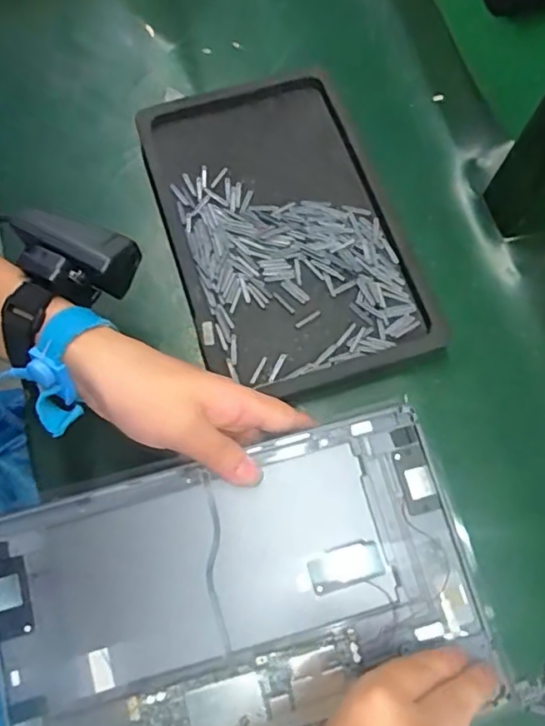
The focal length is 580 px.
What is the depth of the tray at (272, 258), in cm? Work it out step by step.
Edges: (243, 85), (339, 382)
True size ~ 22.4 cm
Size in pixels = sqrt((339 - 243)**2 + (382 - 85)**2) = 312 px
Distance = focal length * true size / size in pixels = 580 * 22.4 / 312 = 41.6 cm
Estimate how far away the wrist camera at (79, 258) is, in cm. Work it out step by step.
Edges: (0, 222), (141, 262)
True size ~ 8.3 cm
Size in pixels = sqrt((141 - 0)**2 + (262 - 222)**2) = 147 px
Distance = focal length * true size / size in pixels = 580 * 8.3 / 147 = 32.7 cm
